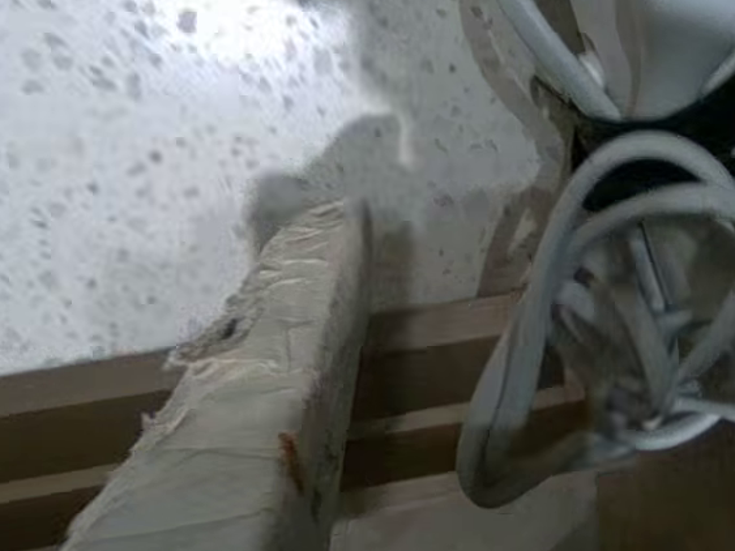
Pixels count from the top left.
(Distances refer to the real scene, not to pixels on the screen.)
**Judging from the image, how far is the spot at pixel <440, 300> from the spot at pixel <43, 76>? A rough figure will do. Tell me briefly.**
Looks like 10 centimeters.

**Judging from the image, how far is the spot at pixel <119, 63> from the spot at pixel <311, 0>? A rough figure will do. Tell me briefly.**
Looks like 4 centimeters.

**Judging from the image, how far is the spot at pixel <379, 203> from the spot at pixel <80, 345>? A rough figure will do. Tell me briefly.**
Looks like 7 centimeters.

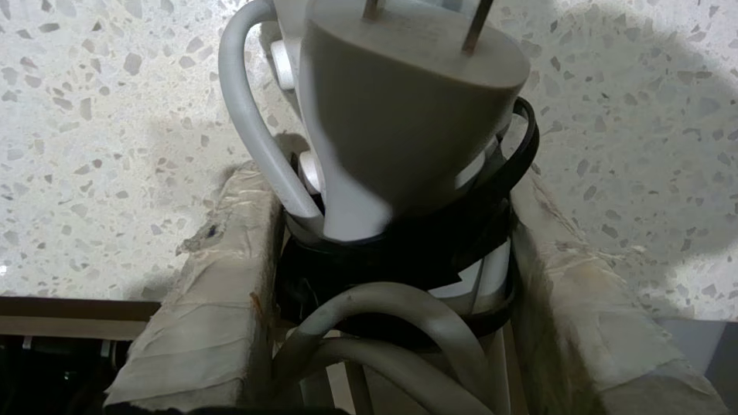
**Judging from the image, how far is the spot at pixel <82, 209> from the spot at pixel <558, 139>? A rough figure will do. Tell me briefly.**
Looks like 14 centimeters.

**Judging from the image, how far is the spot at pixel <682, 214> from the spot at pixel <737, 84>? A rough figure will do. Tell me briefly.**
Looks like 4 centimeters.

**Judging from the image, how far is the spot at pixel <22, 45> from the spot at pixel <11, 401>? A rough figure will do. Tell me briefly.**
Looks like 113 centimeters.

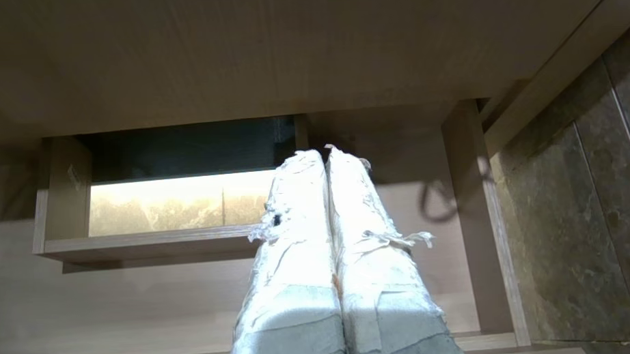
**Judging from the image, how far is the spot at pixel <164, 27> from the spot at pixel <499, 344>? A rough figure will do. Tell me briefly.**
Looks like 55 centimeters.

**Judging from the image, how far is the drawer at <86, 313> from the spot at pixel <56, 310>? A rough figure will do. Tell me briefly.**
Looks like 5 centimeters.

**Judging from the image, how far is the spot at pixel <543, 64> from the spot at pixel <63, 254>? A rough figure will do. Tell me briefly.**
Looks like 68 centimeters.

